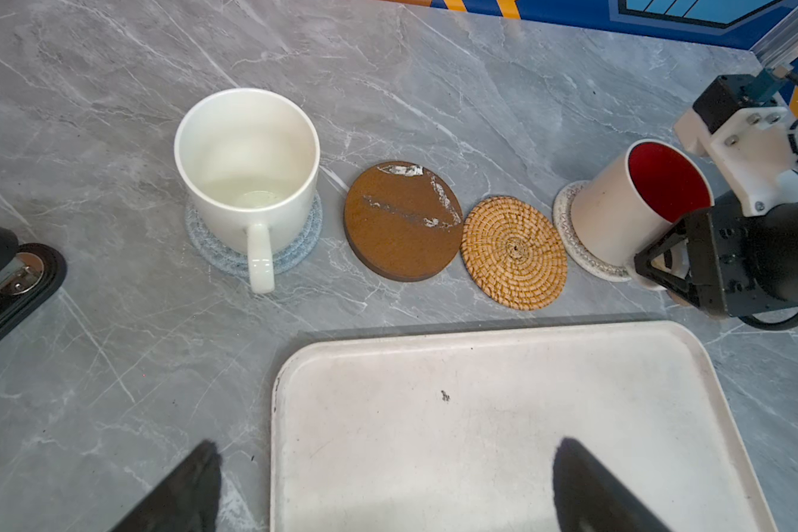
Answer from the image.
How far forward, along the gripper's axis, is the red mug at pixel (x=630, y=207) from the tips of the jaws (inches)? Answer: 9.5 in
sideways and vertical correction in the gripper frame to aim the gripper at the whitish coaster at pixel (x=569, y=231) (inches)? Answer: right 7.2 in, down 3.4 in
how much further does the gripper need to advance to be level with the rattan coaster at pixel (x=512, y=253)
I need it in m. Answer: 0.264 m
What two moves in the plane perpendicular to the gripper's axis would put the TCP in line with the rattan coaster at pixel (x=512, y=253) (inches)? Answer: right 4.7 in, down 3.7 in
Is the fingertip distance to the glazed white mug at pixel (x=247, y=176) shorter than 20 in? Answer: yep
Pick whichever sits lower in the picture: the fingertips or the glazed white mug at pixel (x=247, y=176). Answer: the fingertips
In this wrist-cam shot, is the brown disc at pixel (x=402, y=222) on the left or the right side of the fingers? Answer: right
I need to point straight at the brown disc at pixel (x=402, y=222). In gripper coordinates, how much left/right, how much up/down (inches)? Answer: right 0.6 in, down 2.4 in
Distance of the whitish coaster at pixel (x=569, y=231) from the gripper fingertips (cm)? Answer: 35.5 cm
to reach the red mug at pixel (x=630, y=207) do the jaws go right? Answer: yep
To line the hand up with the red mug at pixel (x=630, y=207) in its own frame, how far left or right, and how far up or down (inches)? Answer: right 8.0 in, down 1.6 in
